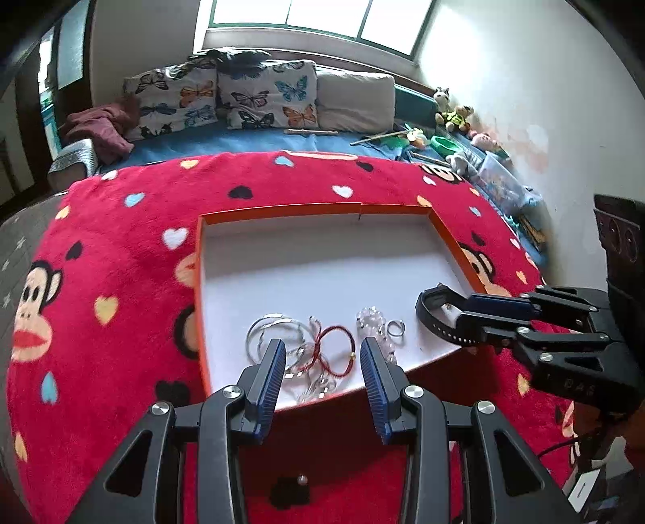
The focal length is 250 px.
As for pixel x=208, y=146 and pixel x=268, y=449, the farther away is pixel x=208, y=146.
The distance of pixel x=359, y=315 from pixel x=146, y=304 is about 202mm.
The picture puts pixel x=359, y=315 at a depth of 226mm.
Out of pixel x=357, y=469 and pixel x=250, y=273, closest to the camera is pixel x=357, y=469.
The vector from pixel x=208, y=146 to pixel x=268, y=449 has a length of 1201mm.
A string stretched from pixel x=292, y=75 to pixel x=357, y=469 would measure 1649mm.
